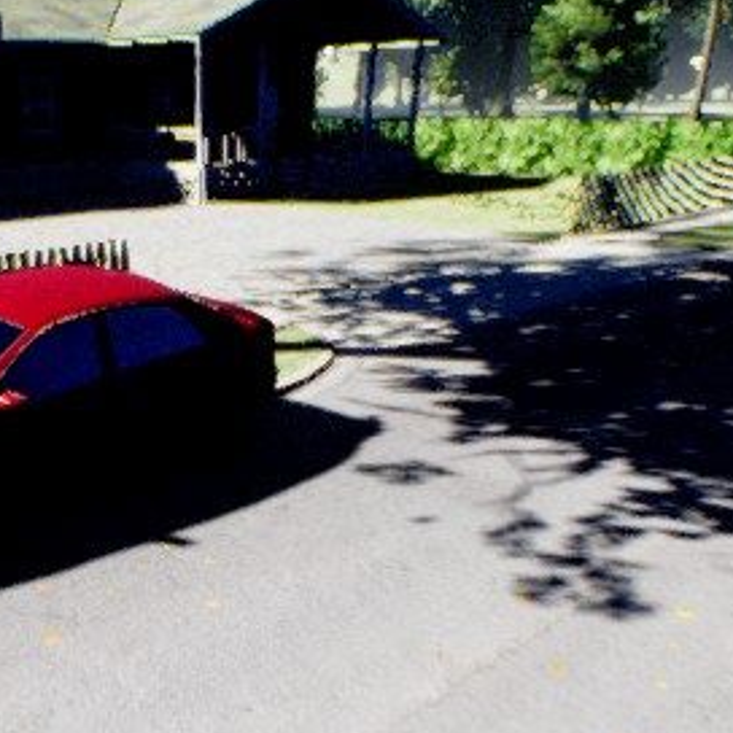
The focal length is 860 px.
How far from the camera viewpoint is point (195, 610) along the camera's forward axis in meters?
5.42

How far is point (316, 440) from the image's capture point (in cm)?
862

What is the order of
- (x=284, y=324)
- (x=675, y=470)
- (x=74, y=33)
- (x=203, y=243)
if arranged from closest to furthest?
(x=675, y=470) < (x=284, y=324) < (x=203, y=243) < (x=74, y=33)

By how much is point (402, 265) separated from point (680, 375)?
771 cm

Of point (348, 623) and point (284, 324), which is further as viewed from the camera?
point (284, 324)

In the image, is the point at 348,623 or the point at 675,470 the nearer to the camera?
the point at 348,623

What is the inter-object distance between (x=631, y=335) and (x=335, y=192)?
17848 millimetres

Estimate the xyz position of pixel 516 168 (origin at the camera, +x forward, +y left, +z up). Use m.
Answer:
(37.46, -5.31, 7.20)

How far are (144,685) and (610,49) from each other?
8930 centimetres

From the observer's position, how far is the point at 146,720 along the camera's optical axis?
4298 mm

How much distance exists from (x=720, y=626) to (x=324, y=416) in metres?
4.56

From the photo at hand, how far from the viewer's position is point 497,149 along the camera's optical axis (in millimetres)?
37805

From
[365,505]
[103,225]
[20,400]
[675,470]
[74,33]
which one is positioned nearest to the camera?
[20,400]

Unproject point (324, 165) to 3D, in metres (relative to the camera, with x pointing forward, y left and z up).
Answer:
(31.31, 1.70, 6.48)

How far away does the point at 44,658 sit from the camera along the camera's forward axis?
4.74 metres

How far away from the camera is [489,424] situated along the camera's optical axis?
9282 millimetres

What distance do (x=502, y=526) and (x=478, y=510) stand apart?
1.02 feet

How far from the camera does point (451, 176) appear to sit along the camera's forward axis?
3703 centimetres

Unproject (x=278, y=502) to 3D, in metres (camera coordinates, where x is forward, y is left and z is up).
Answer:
(7.16, 0.74, -1.15)

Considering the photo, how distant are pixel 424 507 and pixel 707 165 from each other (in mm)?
21350

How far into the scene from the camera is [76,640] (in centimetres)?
496

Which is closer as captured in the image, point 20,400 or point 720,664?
point 720,664

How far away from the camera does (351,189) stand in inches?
1185
